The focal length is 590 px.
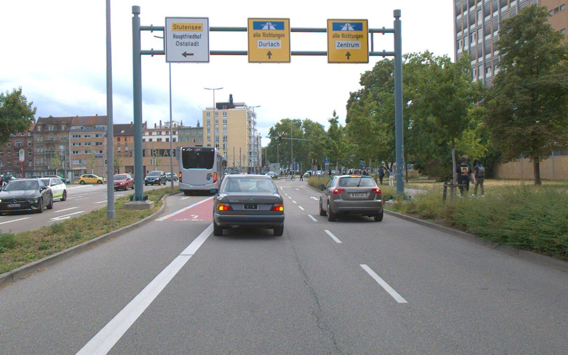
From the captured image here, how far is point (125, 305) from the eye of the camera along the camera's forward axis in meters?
6.74

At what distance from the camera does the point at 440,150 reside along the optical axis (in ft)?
176

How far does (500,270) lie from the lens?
9029mm

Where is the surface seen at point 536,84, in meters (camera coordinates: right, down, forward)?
(15.52, -5.48, 36.07)

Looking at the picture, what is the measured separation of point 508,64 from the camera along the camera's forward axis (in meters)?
39.8

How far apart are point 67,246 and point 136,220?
583 cm

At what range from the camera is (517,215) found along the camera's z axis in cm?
1150

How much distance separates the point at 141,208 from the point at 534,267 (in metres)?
16.5

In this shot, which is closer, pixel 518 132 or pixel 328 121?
pixel 518 132

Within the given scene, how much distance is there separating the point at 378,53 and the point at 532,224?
15241mm

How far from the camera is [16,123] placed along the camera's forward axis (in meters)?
59.3

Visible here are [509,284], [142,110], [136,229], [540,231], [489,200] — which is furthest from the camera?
[142,110]

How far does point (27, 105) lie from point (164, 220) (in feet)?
161

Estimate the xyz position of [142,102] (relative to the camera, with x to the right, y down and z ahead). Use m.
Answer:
(-5.64, -2.84, 23.40)

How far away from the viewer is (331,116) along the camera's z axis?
44989mm

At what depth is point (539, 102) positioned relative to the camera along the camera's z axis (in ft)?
123

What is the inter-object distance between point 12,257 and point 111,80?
30.2ft

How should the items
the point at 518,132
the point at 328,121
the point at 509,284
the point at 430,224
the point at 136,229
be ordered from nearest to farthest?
the point at 509,284, the point at 136,229, the point at 430,224, the point at 518,132, the point at 328,121

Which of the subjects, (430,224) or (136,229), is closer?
(136,229)

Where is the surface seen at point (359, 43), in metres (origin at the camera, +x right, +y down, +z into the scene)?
(3.10, -5.28, 24.23)

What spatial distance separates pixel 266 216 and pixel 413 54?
44.3 meters

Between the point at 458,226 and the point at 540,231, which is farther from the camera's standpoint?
the point at 458,226

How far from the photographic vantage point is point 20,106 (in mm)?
59895
